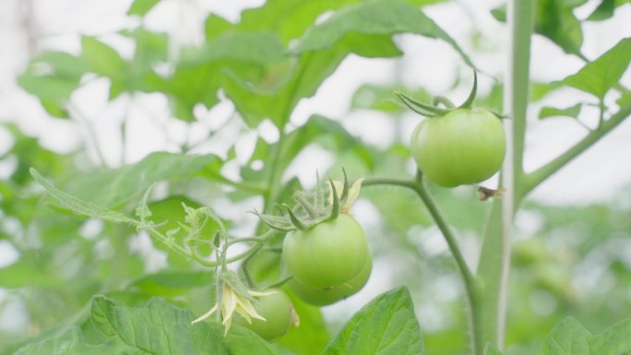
1. What's the green tomato at pixel (459, 147)'s width?
Approx. 4.1 centimetres.
2. Quick one: depth of the plant branch at pixel (445, 231)?
Approx. 59.6 centimetres.
3. What's the span of the tomato calyx at pixel (314, 206) along its longest direction?
Approx. 4.3 centimetres.
